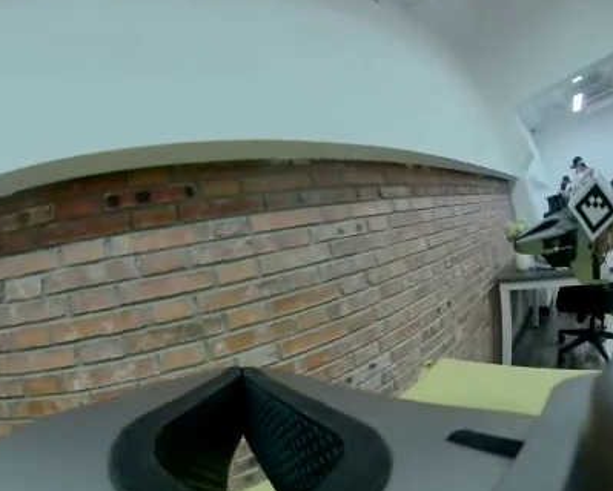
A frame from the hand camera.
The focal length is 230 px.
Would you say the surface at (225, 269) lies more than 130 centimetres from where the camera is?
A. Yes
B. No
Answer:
B. No
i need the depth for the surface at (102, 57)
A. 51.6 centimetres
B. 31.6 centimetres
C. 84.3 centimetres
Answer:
B. 31.6 centimetres
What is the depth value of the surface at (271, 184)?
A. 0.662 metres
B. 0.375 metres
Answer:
A. 0.662 metres
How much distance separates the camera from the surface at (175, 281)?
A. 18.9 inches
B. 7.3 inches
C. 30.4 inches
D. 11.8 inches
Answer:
A. 18.9 inches
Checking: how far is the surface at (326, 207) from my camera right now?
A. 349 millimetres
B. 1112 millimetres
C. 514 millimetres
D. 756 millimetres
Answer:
D. 756 millimetres
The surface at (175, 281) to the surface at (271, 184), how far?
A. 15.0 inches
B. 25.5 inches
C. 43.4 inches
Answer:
A. 15.0 inches
